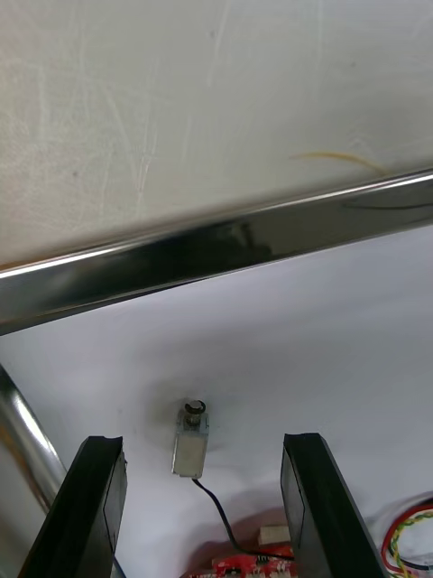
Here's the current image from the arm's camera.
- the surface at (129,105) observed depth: 3.5 in
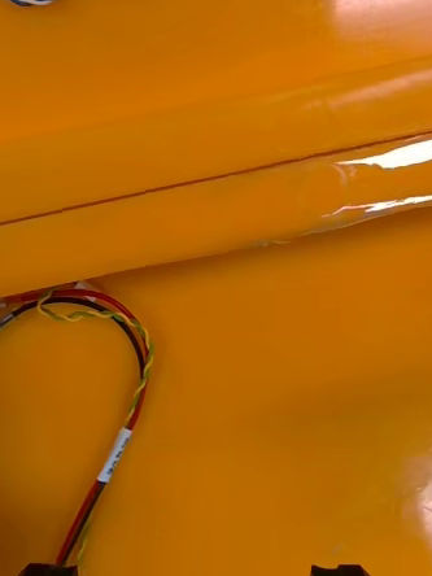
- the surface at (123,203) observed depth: 4.4 in
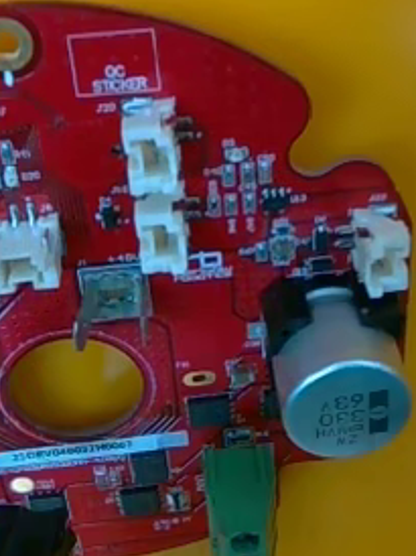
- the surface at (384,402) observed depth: 3.8 in
